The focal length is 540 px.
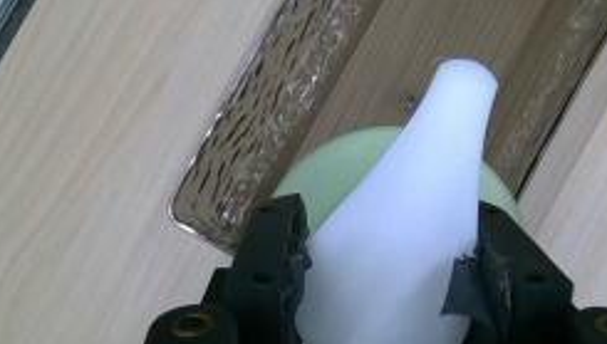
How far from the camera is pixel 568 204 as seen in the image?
1.058 ft

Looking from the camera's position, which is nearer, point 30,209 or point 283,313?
point 283,313

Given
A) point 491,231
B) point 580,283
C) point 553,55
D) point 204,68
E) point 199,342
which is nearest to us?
point 199,342

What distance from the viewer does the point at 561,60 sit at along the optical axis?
13.14 inches

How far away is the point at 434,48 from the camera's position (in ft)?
1.14

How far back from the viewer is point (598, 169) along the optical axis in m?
0.32

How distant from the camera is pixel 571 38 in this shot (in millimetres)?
335

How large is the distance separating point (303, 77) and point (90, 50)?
15.4cm

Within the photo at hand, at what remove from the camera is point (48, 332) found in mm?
368

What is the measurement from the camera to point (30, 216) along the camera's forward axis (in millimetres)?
380

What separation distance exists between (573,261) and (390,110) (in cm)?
14.7

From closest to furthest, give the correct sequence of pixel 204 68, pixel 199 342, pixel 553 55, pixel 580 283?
pixel 199 342 → pixel 580 283 → pixel 553 55 → pixel 204 68

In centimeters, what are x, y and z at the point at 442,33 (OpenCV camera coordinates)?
(8.9, -8.8, 34.8)

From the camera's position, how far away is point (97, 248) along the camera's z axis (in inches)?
14.54

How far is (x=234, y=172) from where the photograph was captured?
1.134 ft

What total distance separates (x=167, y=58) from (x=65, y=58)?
7.5cm

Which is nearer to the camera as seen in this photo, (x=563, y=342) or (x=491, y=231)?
(x=563, y=342)

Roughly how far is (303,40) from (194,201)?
0.395 ft

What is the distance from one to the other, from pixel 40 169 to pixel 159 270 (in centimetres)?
11.3

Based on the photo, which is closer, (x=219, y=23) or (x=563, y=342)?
(x=563, y=342)

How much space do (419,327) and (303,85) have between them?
275mm

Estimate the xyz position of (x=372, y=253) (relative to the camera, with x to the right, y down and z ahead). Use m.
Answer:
(0.013, 0.015, 0.096)

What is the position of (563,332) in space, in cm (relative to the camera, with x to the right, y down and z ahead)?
(3.9, 2.4, 7.6)
